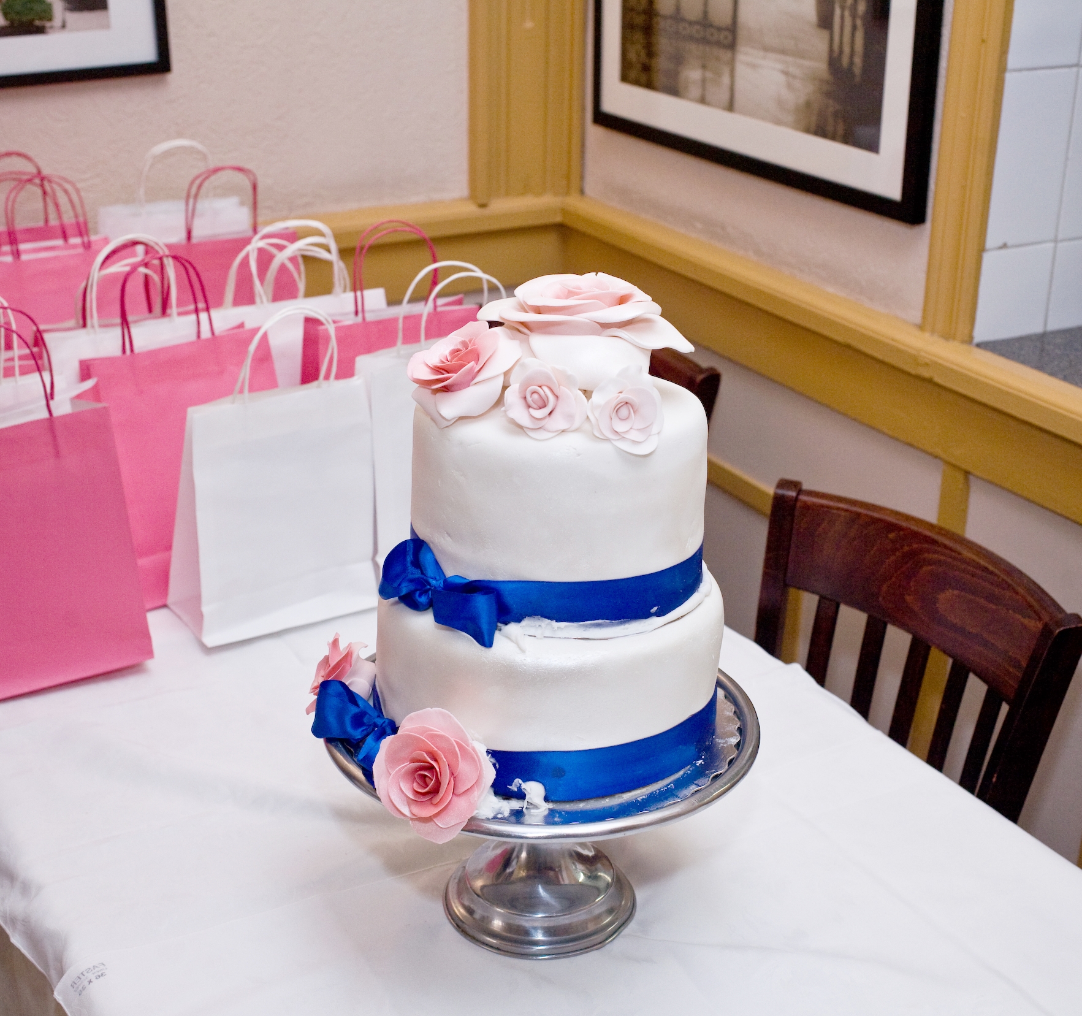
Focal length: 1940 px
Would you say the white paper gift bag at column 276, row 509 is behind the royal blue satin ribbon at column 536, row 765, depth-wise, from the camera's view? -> Yes.
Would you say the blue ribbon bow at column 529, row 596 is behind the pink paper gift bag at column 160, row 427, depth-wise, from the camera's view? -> No.
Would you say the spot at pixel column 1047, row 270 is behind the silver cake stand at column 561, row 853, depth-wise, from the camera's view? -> Yes.
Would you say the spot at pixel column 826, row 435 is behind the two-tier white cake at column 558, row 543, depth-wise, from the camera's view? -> Yes.
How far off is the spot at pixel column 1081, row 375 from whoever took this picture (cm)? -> 193.4 cm.
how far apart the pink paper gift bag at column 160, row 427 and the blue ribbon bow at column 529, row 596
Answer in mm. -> 649 mm.
